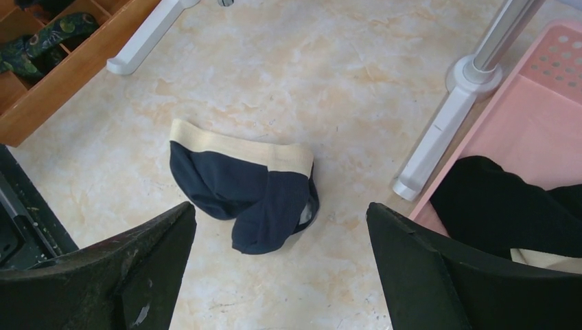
**Question:** How far is the pink basket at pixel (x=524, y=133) in front of your fingers, counting only the direction they point? Use inches. Answer in a sentence.
**Answer:** To be level with the pink basket, the gripper must still advance 7.2 inches.

**Question:** How far ahead along the tool axis is the black garment at pixel (x=499, y=213) from the TCP? Use inches. Answer in a sentence.
**Answer:** Moving straight along its axis, the tool tip reaches the level of the black garment at pixel (x=499, y=213) after 2.7 inches.

**Question:** The black garment at pixel (x=499, y=213): left or right of the hand? Answer in a sentence.
**Answer:** To line up with the black garment at pixel (x=499, y=213), the gripper must shift right.

**Question:** Is the pink basket located on the left relative to the gripper in this image?
**Answer:** no

